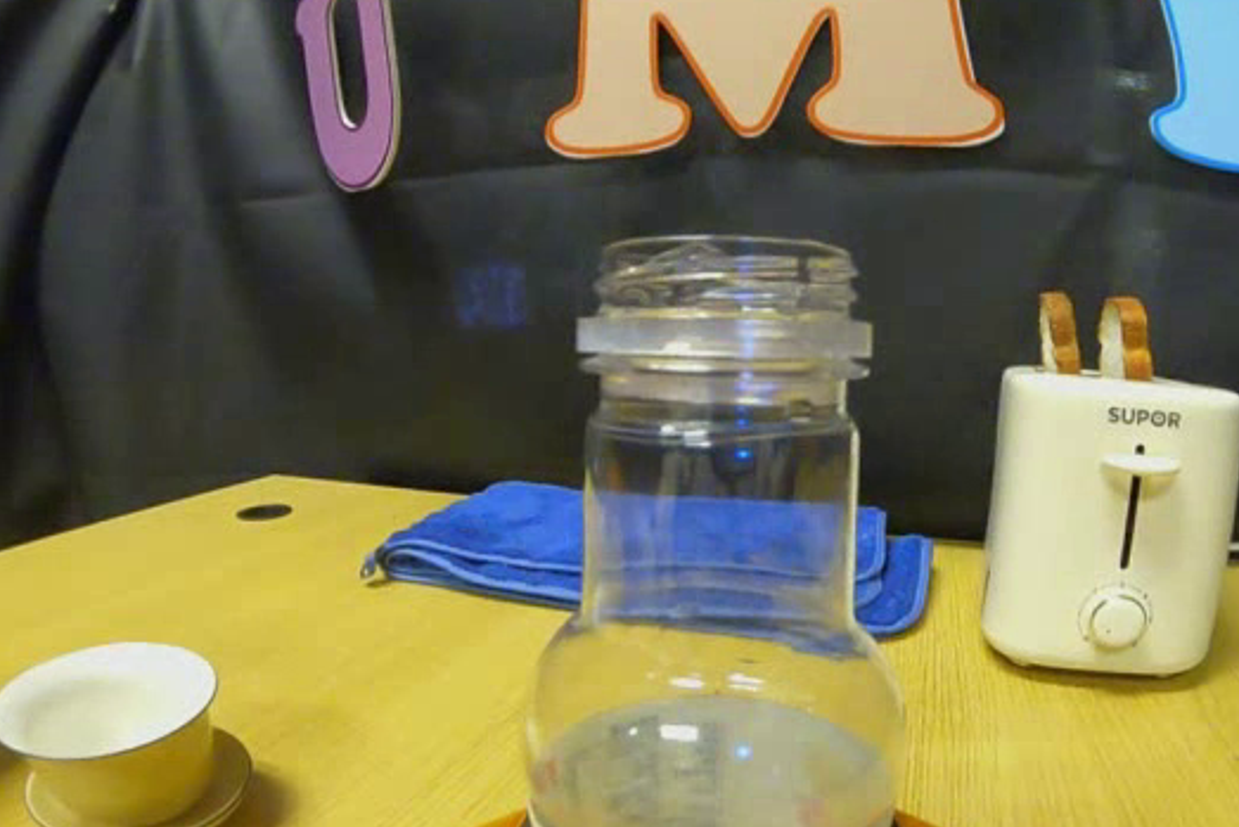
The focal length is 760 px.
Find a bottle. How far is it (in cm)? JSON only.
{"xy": [721, 709], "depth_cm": 9.5}
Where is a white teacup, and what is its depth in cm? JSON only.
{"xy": [100, 716], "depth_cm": 18.9}
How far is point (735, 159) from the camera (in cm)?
55.3
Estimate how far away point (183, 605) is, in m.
0.413
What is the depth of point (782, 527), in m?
0.097
